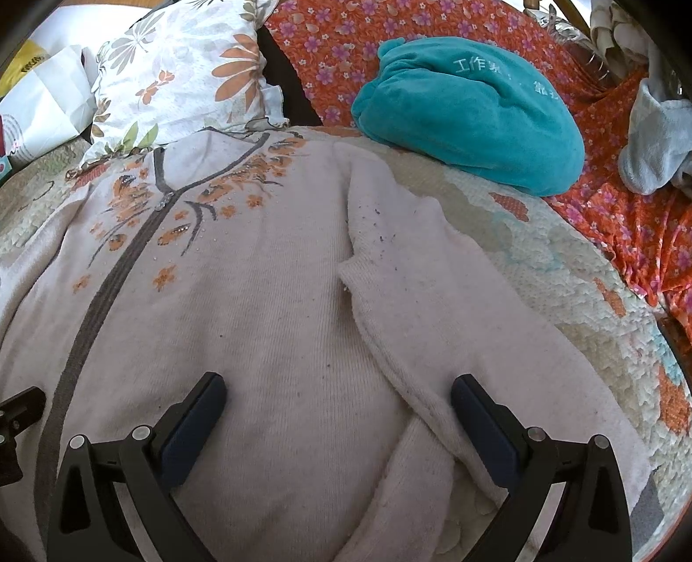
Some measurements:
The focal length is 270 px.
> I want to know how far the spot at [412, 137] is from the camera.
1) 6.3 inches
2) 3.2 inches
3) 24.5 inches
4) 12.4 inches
4
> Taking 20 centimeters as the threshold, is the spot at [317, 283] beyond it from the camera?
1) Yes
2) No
2
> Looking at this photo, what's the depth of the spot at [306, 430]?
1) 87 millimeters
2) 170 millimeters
1
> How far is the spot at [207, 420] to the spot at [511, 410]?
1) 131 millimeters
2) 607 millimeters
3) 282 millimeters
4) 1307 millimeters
1
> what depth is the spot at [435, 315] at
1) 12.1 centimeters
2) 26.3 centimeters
1
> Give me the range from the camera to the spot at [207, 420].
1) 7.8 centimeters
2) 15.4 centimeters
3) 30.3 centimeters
1
